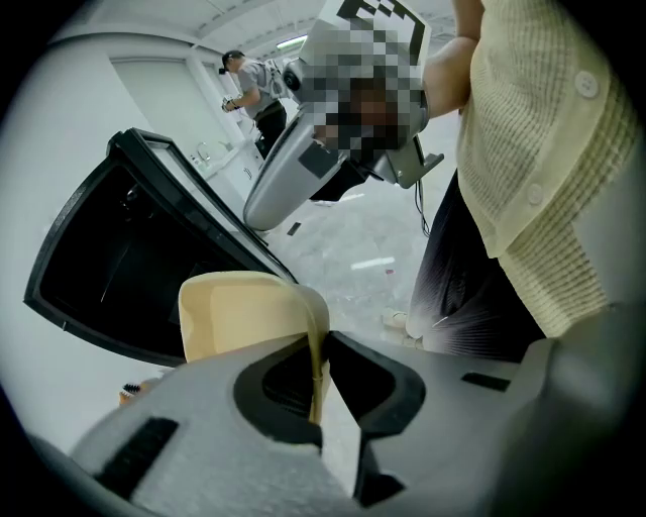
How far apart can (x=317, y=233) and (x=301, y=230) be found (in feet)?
0.583

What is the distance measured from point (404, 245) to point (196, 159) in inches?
78.70

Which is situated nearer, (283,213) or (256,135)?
(283,213)

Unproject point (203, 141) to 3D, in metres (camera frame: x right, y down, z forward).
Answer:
(-1.280, -1.234, 1.118)

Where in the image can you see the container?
(242,313)

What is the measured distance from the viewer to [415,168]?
0.386 ft

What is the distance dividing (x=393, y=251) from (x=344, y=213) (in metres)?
0.560

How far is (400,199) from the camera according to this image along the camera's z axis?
1.222 metres

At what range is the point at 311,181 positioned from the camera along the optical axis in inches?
3.38

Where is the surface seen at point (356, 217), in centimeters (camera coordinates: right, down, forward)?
(27.3, -34.1, 124.1)

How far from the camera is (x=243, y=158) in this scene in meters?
1.207

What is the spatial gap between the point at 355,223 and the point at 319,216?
1.193ft

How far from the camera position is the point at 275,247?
1.339 metres

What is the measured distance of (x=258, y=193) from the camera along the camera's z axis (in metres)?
0.087

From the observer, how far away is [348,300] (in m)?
0.889

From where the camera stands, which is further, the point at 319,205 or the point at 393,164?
the point at 319,205

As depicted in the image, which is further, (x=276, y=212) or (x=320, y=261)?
(x=320, y=261)

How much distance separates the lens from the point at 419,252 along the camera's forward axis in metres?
0.913
